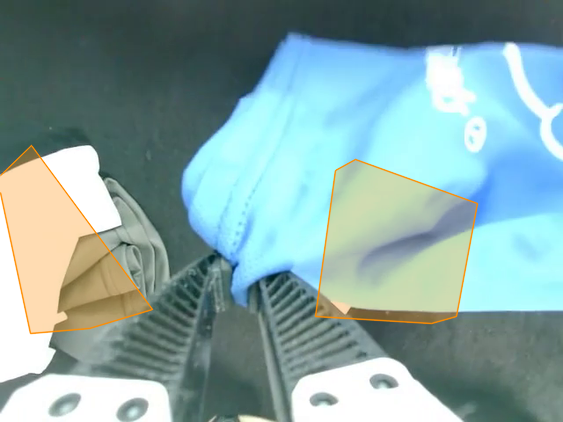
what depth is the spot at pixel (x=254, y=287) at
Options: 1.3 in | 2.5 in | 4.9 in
4.9 in
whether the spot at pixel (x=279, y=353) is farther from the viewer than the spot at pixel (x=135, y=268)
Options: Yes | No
No
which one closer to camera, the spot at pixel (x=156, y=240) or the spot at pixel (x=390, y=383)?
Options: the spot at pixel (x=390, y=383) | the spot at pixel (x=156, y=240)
the spot at pixel (x=390, y=383)
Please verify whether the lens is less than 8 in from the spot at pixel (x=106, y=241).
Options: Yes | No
No
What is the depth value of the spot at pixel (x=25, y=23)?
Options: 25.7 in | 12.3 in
12.3 in
